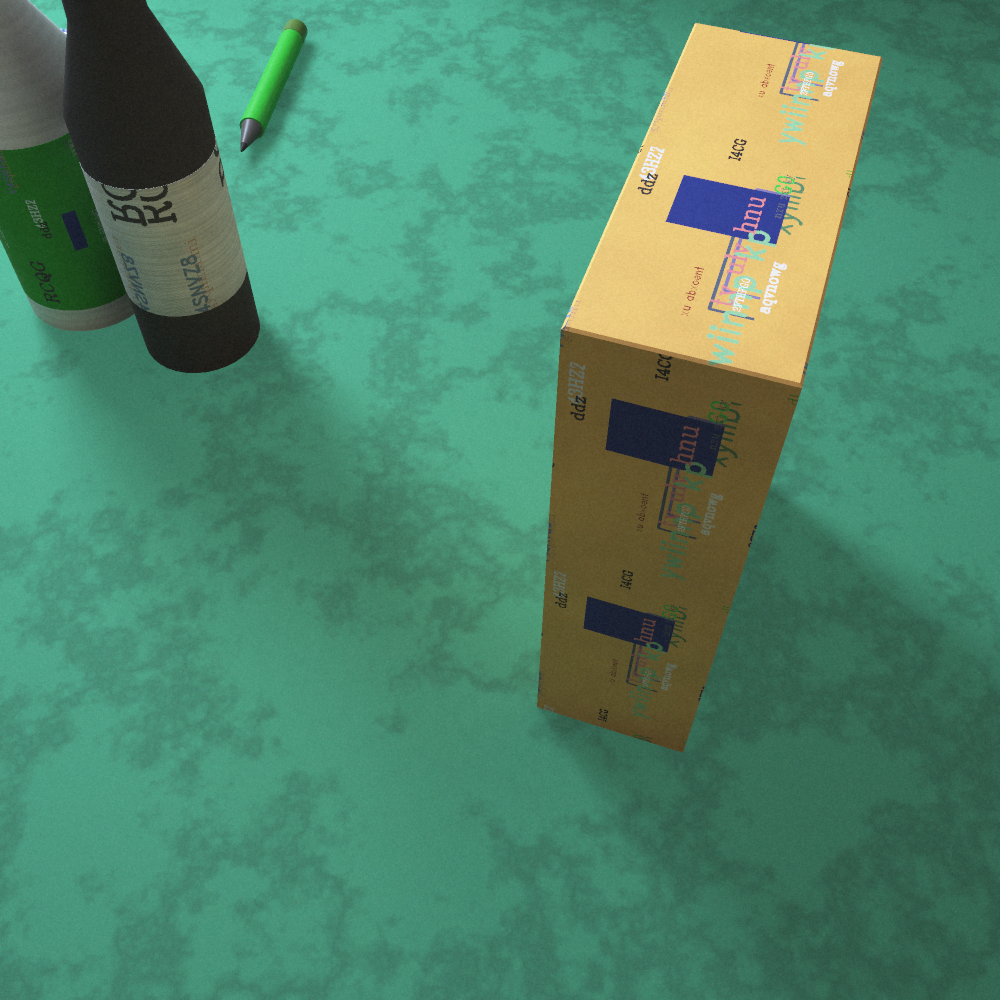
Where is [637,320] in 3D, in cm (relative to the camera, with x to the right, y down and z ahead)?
(3.5, -4.6, 28.3)

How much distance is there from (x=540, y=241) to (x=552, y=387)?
112 mm

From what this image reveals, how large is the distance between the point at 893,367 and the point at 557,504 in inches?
11.95

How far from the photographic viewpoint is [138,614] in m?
0.483

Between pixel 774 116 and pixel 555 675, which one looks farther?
pixel 555 675

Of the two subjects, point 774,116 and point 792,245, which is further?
point 774,116

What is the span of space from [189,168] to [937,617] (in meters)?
0.379

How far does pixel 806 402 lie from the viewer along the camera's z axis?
21.91 inches

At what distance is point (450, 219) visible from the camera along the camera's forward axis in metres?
0.640

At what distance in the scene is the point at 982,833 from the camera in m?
0.425

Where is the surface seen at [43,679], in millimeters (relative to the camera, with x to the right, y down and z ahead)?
(-191, 75, 464)

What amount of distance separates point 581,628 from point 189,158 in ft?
0.870

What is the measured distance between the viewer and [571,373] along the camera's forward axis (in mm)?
293

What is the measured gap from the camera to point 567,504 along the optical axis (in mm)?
339

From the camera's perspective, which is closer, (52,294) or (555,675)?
(555,675)

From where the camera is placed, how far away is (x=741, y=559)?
33.2 centimetres

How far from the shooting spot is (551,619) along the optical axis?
0.396 m
